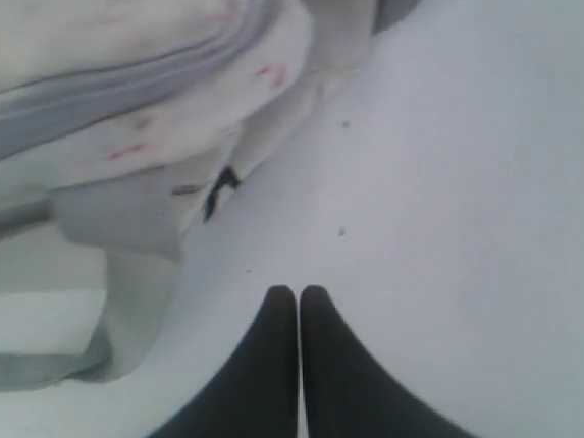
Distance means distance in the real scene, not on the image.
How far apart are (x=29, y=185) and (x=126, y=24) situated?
0.201 ft

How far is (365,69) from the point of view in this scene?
268 millimetres

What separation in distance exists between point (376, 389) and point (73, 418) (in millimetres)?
251

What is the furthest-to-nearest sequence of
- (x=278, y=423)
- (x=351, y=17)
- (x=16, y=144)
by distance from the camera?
1. (x=351, y=17)
2. (x=16, y=144)
3. (x=278, y=423)

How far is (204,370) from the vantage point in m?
0.275

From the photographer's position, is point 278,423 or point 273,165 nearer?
point 278,423

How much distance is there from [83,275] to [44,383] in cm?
6.3

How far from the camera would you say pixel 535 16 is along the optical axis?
0.875 ft

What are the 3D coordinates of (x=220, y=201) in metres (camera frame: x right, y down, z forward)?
(-0.037, -0.009, 0.260)

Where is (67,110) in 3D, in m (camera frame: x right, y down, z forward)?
(-0.070, -0.034, 0.157)

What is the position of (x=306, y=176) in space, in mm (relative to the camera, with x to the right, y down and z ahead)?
(8, -23, 271)

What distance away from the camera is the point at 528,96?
0.882 feet

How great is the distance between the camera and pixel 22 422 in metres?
0.273

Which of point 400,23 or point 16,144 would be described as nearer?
point 16,144

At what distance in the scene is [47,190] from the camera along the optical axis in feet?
0.552

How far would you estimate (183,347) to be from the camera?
274mm

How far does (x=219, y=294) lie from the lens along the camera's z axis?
0.896 ft

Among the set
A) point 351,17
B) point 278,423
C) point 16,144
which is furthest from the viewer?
point 351,17

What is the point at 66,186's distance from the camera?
169mm

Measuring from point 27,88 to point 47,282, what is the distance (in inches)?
5.59

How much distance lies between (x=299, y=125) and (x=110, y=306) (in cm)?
13.5

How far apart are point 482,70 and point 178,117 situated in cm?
17.4
